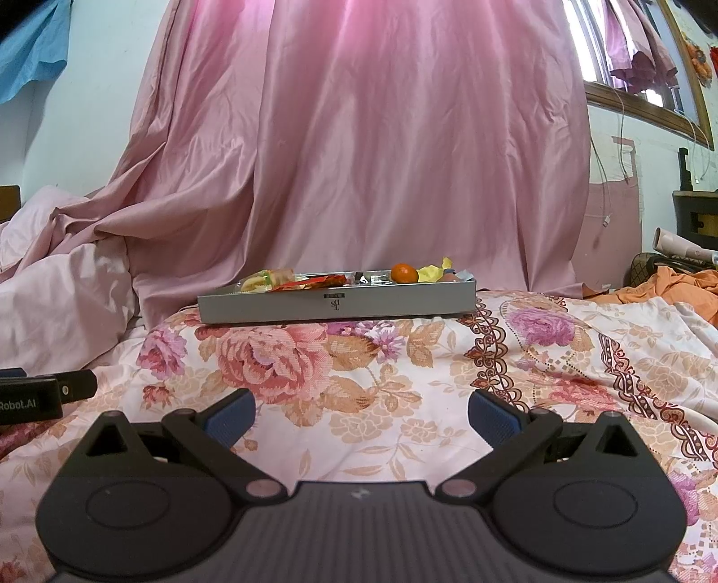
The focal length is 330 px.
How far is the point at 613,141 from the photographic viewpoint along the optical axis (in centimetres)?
63.8

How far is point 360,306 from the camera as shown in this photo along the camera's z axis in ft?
1.24

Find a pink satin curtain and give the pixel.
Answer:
(359, 157)

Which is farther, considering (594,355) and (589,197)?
(589,197)

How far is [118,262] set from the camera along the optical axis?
0.44 metres

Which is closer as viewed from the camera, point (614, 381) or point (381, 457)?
point (381, 457)

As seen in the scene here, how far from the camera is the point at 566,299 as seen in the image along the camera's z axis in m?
0.50

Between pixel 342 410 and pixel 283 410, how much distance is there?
61 millimetres

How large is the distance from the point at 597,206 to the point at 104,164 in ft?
4.64

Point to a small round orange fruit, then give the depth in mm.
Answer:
[404, 273], 407 mm

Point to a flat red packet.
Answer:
(316, 282)

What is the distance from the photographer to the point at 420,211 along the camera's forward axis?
1.998ft

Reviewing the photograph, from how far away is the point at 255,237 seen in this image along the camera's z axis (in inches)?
23.01

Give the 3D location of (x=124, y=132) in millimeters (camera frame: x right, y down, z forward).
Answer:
(-697, -531, 686)

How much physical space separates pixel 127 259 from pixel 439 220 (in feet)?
1.93

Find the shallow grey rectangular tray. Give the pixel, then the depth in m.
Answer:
[336,306], 0.378 m

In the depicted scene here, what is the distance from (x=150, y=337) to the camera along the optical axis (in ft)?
1.32

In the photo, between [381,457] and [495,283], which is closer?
[381,457]

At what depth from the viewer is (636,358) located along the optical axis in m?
0.31

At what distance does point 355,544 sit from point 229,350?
0.38 meters

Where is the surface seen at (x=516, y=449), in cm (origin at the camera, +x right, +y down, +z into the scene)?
(3.6, 3.2, 6.7)
